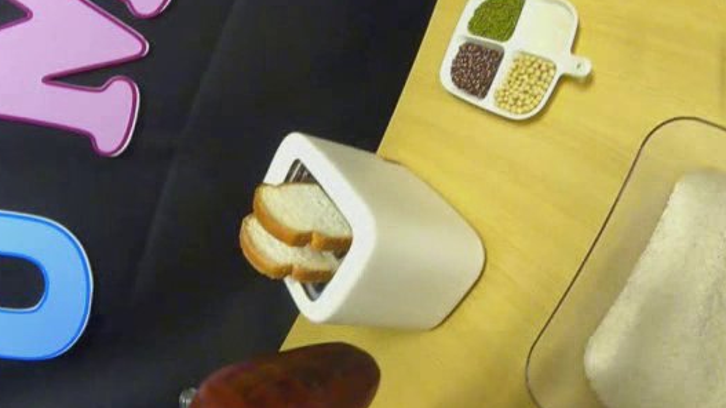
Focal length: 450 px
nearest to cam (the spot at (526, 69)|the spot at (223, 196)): spot at (526, 69)
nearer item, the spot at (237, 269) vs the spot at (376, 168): spot at (376, 168)
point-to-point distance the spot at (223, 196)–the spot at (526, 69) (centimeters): 44.5
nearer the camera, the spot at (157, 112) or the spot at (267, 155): spot at (157, 112)
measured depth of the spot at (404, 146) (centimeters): 58.8
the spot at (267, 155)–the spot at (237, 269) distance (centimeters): 20.7
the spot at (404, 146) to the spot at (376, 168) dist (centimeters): 12.7
